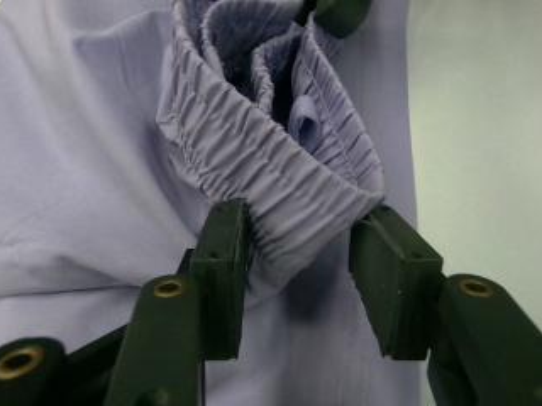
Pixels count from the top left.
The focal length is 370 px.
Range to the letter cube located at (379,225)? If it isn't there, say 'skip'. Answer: skip
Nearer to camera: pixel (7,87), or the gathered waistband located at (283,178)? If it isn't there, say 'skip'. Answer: the gathered waistband located at (283,178)
